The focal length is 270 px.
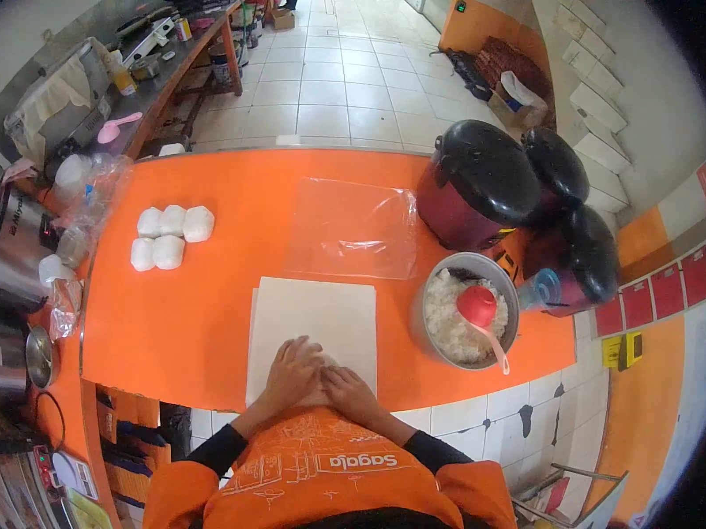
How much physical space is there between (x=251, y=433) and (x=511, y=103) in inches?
122.91

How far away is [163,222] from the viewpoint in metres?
0.521

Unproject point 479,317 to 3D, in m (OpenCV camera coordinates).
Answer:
(0.265, 0.108, 0.512)

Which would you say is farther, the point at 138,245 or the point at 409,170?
the point at 409,170

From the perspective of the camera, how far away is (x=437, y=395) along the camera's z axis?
55.7 cm

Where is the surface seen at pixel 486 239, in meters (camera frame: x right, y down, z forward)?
(0.297, -0.055, 0.548)

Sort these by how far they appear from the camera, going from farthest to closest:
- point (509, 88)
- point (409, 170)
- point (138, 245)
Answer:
point (509, 88) → point (409, 170) → point (138, 245)

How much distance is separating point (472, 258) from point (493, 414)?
1.356 m

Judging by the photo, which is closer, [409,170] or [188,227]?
[188,227]

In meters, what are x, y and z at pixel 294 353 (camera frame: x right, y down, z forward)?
(-0.101, 0.159, 0.456)

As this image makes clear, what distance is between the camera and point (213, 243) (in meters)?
0.568

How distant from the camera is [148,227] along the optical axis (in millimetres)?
511

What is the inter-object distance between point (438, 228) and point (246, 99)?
197.3cm

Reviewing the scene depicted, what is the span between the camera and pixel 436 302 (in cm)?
54.3

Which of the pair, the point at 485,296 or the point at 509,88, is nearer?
the point at 485,296

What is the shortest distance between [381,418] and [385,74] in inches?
108.48

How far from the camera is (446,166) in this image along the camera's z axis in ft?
1.613

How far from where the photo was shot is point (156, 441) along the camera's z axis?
832 millimetres

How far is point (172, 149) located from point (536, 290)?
1.067m

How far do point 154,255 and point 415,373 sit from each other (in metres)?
0.649

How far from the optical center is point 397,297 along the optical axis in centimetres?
59.8

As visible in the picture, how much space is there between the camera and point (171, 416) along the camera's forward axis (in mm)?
964

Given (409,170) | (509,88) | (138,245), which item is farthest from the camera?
(509,88)
